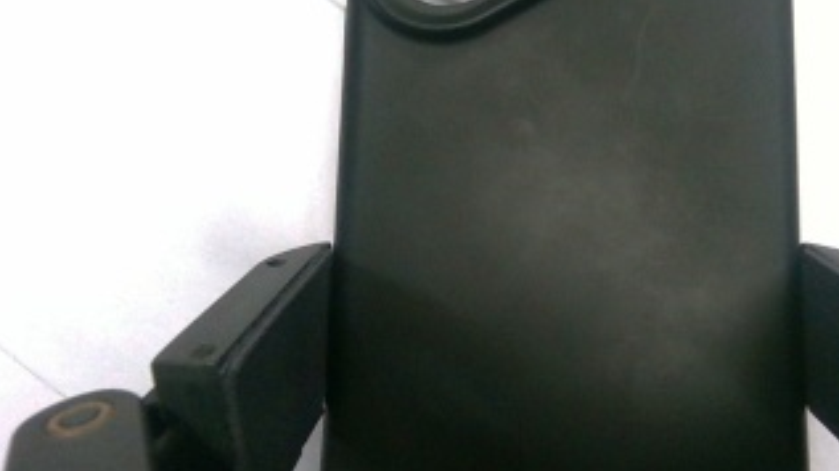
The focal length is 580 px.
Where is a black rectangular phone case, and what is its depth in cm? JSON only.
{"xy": [565, 427], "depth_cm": 8.4}
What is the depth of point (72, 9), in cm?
11.4
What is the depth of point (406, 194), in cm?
8.6
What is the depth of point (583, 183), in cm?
8.5
